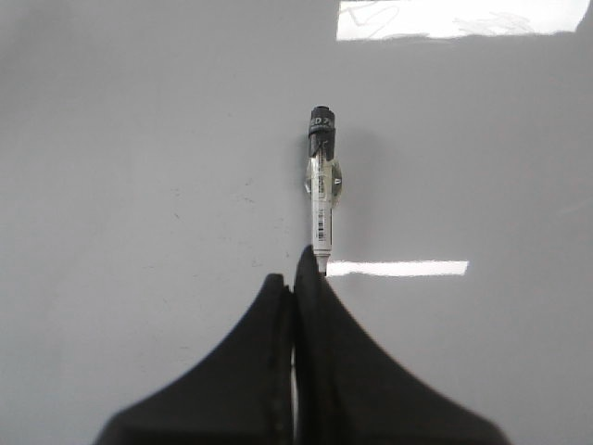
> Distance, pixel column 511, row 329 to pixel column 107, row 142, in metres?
approx 0.346 m
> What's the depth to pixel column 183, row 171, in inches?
It's about 14.5 in away.
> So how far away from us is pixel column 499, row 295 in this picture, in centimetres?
Somewhere near 34.9 cm.
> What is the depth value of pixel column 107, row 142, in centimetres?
Close to 37.2 cm.
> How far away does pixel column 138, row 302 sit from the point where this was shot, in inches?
Maybe 13.6 in.
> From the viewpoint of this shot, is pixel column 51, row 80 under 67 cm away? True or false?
true
